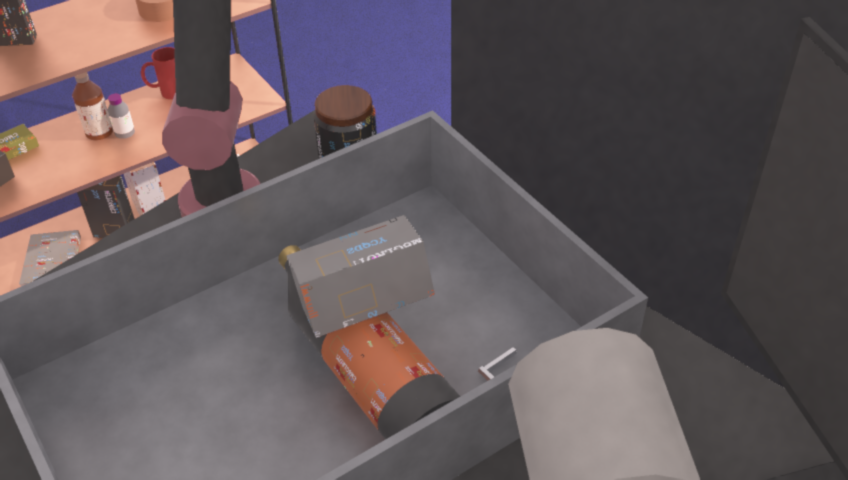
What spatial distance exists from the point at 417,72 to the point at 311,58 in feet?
1.16

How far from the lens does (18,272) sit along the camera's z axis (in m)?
2.44

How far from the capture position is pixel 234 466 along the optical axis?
1015 millimetres

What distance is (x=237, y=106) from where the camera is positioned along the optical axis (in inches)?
47.35

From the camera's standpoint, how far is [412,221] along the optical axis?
50.27 inches

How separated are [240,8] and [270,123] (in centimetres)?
69.0

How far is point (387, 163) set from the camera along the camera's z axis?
1251 millimetres

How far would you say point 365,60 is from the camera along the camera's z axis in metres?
3.11

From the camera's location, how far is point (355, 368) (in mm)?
1013

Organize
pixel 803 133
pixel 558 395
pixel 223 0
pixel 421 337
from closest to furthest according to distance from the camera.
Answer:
1. pixel 558 395
2. pixel 803 133
3. pixel 223 0
4. pixel 421 337

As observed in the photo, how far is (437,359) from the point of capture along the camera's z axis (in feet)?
3.65

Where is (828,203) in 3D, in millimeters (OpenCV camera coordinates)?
(336, -30, 802)

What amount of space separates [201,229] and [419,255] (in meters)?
0.28

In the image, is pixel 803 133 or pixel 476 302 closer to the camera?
pixel 803 133

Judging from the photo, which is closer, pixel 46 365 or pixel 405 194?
pixel 46 365

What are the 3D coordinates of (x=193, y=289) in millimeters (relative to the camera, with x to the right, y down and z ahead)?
(-282, 61, 1184)

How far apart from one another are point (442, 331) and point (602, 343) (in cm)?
51.2
